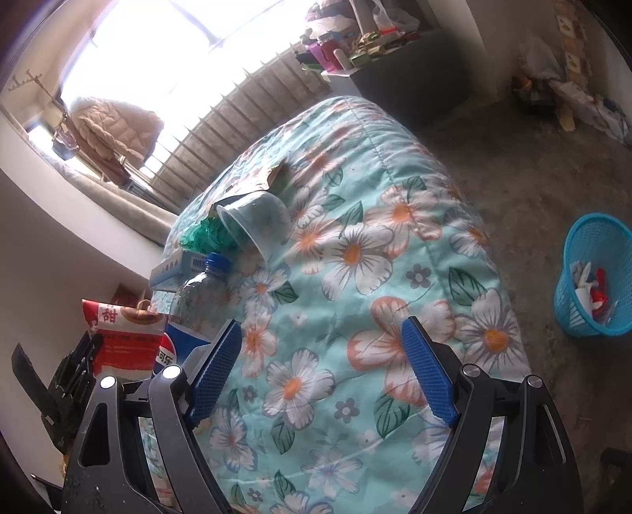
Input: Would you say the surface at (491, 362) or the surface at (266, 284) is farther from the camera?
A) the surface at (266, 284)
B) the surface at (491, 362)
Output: A
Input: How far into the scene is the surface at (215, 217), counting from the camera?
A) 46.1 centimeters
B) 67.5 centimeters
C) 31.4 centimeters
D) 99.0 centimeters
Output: C
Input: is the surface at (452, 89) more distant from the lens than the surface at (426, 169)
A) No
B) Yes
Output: B
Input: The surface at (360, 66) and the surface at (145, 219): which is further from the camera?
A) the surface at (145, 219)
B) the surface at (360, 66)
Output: A
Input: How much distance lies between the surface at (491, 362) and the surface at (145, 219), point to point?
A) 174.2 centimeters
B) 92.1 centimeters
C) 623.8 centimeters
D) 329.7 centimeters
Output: A
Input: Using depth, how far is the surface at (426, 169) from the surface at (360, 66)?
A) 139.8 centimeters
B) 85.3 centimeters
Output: B
